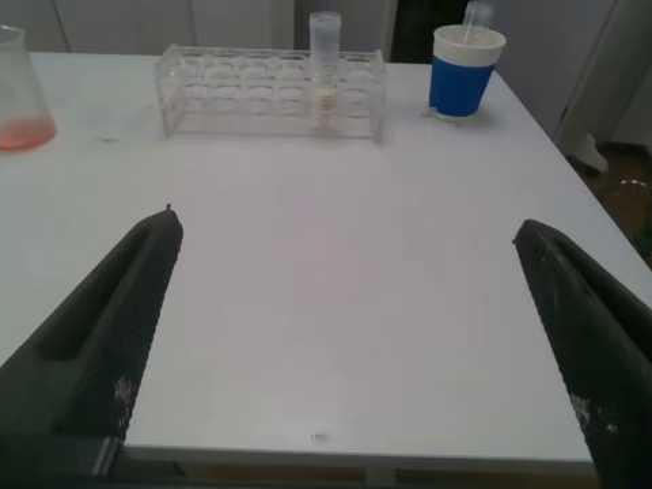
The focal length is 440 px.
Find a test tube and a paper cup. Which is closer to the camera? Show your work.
Test tube: at (322, 25), depth ≈ 42.9 cm
Paper cup: at (465, 63), depth ≈ 47.5 cm
Comparison: 42.9 < 47.5
Answer: test tube
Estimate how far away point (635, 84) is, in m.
1.668
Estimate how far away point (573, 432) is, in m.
0.246
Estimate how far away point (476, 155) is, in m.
0.466
